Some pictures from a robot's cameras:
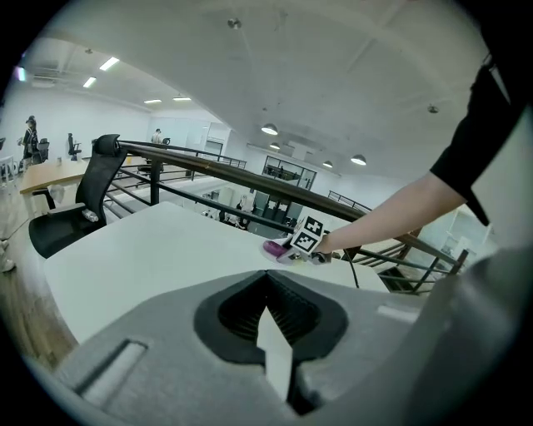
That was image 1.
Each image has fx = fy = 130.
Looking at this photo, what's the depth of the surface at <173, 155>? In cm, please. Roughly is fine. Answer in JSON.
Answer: {"result_cm": 61}
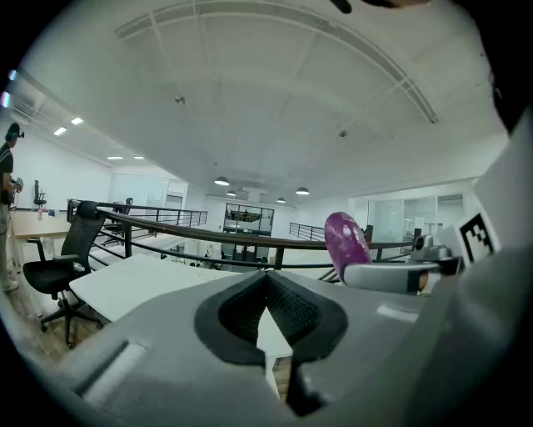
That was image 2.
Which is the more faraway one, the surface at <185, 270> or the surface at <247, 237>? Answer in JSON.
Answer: {"result": "surface at <247, 237>"}
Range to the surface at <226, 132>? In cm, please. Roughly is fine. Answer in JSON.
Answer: {"result_cm": 339}
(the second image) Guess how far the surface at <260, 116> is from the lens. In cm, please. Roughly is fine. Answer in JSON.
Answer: {"result_cm": 275}
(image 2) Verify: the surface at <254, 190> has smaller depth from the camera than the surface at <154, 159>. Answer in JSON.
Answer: {"result": false}
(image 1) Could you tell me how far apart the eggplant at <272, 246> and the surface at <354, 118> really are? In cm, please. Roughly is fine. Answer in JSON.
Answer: {"result_cm": 472}
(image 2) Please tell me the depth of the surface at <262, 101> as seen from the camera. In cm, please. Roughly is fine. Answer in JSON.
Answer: {"result_cm": 230}
